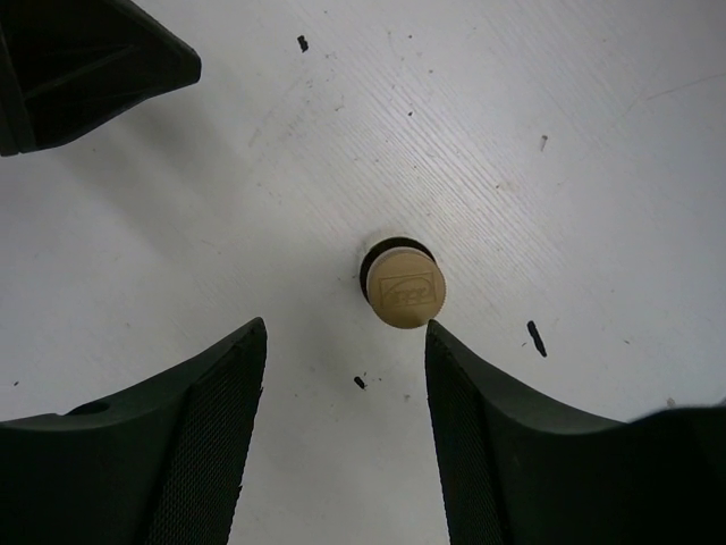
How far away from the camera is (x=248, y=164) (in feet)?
0.996

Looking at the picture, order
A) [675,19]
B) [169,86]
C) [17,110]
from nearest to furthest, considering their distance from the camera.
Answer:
[17,110], [169,86], [675,19]

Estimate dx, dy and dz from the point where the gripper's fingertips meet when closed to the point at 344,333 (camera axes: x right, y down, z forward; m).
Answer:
(-0.007, 0.021, 0.165)

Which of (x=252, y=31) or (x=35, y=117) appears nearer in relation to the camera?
(x=35, y=117)

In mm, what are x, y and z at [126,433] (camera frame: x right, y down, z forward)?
(-33, 22, 62)

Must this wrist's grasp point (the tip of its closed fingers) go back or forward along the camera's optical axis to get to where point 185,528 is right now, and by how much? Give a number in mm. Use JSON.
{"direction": "back", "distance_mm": 66}

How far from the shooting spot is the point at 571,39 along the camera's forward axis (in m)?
0.291

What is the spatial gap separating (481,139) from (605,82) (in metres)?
0.090

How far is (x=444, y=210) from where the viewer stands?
30.4cm

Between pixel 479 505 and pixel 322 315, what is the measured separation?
0.791 feet

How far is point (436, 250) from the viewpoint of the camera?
1.007 feet

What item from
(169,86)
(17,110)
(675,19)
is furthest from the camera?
(675,19)

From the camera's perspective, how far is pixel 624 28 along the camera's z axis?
290mm

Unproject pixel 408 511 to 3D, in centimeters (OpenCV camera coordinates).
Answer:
(3.4, 17.2, 32.6)

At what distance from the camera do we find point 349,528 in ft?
1.077

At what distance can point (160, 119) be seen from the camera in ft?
0.990

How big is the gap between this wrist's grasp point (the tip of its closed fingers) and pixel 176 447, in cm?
7.7

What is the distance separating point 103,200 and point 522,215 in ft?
0.954

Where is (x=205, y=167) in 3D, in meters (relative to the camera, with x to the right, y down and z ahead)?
(-0.108, -0.077, 0.304)

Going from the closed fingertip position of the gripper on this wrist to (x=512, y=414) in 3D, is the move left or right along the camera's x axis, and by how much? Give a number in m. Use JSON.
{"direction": "right", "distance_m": 0.031}

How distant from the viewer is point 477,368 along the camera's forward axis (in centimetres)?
10.0

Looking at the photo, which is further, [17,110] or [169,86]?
[169,86]

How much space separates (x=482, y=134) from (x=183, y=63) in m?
0.193

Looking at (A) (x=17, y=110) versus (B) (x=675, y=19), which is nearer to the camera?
(A) (x=17, y=110)

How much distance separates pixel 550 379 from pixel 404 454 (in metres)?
0.118

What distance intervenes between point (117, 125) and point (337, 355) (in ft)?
0.723

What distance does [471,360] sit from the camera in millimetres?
106
